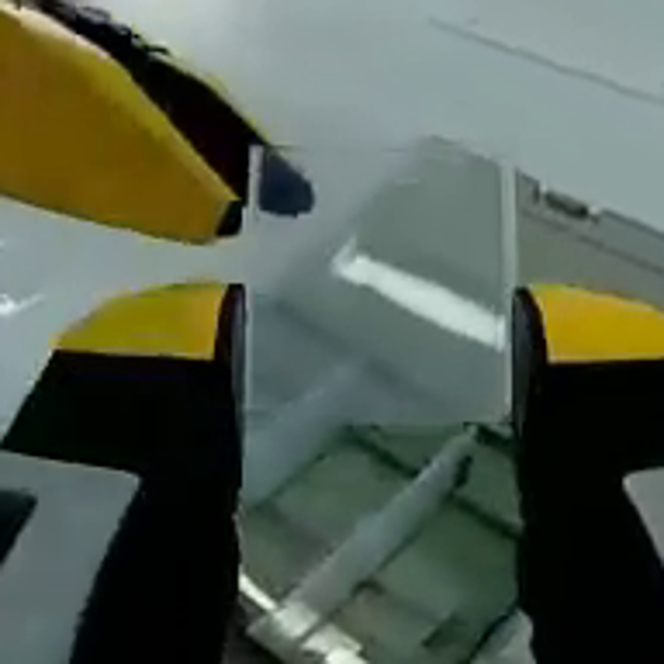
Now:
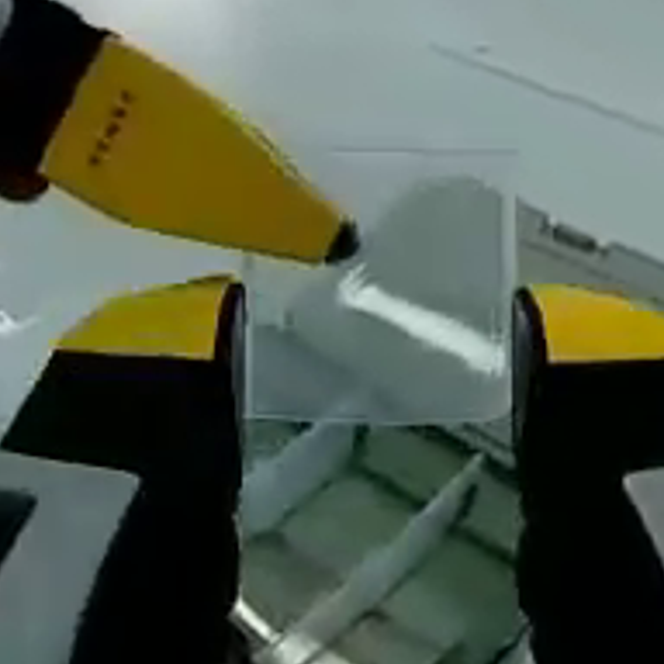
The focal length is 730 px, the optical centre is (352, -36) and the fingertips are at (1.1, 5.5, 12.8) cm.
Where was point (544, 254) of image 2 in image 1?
[537, 222]
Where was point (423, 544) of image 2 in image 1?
[419, 513]
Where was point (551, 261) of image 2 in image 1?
[544, 230]
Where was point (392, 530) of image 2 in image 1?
[386, 498]
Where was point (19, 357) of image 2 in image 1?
[21, 343]
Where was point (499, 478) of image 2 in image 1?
[495, 449]
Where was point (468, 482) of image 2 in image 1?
[463, 452]
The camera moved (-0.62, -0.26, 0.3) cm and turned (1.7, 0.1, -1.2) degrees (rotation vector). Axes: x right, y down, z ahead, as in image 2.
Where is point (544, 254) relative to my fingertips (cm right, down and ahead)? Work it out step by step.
Same point in image 1: (537, 222)
Lens distortion: too large to triangulate
Depth ≈ 30.3 cm
Right of the camera ≈ 8.7 cm
Down from the camera ≈ 13.1 cm
From the fingertips = (right, down, depth) - fingertips = (8.7, 13.1, 30.3) - (1.1, 5.5, 12.8) = (7.6, 7.6, 17.5) cm
Would the fingertips close on that exact spot? no
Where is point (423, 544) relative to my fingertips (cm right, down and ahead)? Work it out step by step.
Same point in image 1: (419, 513)
Lens distortion: too large to triangulate
Depth ≈ 20.0 cm
Right of the camera ≈ 2.5 cm
Down from the camera ≈ 20.9 cm
From the fingertips = (right, down, depth) - fingertips = (2.5, 20.9, 20.0) - (1.1, 5.5, 12.8) = (1.4, 15.4, 7.2) cm
Would the fingertips close on that exact spot? no
